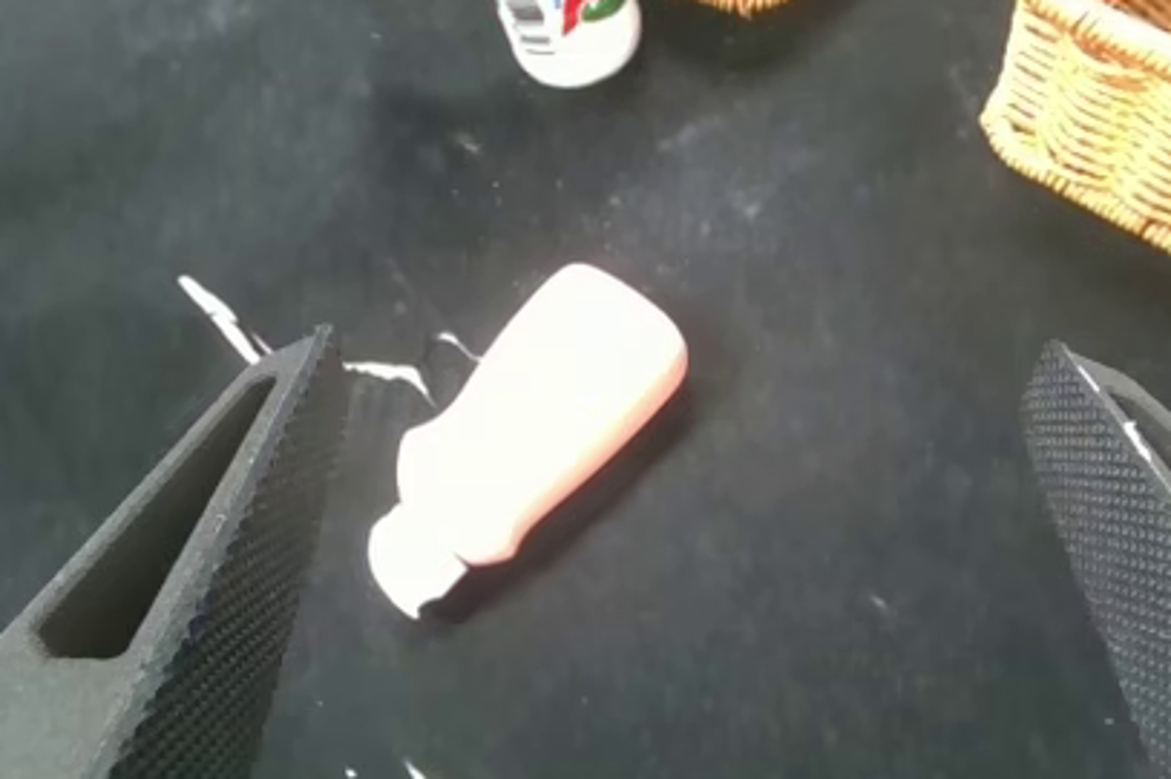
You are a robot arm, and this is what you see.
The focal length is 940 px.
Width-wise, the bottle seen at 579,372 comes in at 1.8 in.
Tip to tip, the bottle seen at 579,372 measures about 4.6 in.
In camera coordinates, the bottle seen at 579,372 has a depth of 11.1 in.
